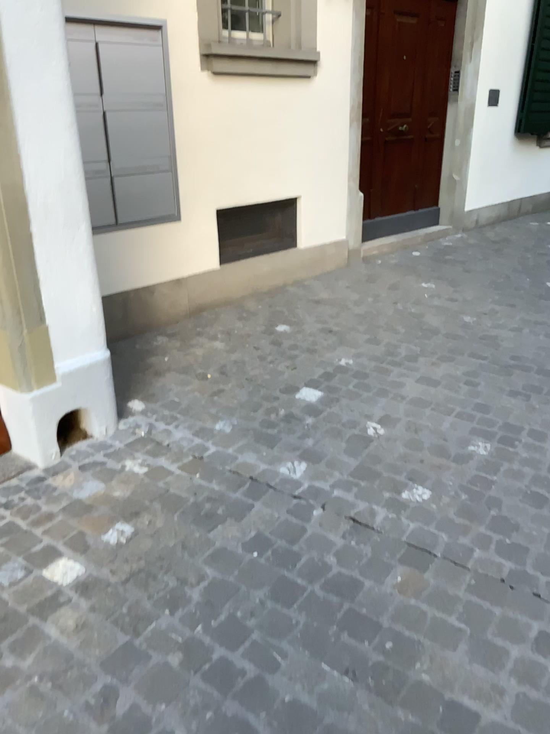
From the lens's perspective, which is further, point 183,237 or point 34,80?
point 183,237

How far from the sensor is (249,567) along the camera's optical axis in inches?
72.2

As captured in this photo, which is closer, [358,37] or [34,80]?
[34,80]

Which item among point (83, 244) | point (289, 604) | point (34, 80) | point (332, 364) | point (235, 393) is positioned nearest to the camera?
point (289, 604)

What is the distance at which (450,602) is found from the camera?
5.59ft

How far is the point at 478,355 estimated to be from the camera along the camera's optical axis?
3.27m

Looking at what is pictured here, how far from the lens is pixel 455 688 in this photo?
146 cm

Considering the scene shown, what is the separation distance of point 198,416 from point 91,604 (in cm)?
113

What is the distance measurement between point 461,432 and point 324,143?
262cm

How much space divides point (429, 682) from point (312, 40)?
387cm

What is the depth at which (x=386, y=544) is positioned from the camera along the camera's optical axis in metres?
1.92

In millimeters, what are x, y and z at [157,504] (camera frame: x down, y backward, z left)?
(506, -2121, 404)

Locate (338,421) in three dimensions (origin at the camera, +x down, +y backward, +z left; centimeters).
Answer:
(27, -266, -28)

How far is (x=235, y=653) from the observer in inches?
61.0

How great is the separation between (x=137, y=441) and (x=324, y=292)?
84.4 inches

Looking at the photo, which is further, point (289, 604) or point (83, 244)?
point (83, 244)

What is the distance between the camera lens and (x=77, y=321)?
7.68 feet

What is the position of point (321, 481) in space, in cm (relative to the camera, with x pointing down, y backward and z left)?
(45, -226, -17)

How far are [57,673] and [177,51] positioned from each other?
3.04 metres

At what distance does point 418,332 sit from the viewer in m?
3.57

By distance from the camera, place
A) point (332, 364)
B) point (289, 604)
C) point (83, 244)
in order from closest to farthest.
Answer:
point (289, 604), point (83, 244), point (332, 364)

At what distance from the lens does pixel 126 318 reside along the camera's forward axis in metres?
3.49

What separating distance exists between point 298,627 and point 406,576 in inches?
14.9
